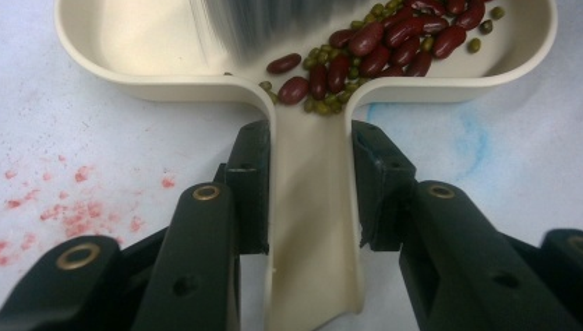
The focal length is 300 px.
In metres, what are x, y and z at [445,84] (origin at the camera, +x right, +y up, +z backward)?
(0.048, 0.025, -0.093)

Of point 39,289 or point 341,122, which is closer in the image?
point 39,289

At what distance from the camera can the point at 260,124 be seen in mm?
95

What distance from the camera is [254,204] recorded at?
0.073m

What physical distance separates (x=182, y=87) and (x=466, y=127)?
10.4cm

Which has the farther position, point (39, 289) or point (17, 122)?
point (17, 122)

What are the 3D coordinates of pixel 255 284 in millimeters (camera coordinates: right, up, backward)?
(-11, -37, -94)

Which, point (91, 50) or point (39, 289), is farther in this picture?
point (91, 50)

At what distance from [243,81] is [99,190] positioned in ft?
0.222

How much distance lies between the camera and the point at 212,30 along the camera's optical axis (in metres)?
0.116

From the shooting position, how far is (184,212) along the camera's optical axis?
62 mm

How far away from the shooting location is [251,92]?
0.094 metres

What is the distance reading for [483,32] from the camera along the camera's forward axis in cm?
11.5

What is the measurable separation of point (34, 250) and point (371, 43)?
0.137m

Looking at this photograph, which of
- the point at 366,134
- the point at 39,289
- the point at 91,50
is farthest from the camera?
the point at 91,50

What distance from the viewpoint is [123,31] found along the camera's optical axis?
0.117 meters

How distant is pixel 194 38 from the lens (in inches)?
4.60

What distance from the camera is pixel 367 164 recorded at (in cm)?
7.9

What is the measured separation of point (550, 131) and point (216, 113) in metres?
0.128

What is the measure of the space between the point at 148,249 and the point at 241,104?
6.2cm

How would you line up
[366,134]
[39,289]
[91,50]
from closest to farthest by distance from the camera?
[39,289] < [366,134] < [91,50]

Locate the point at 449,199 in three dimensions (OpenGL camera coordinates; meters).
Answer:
(0.035, -0.007, -0.066)
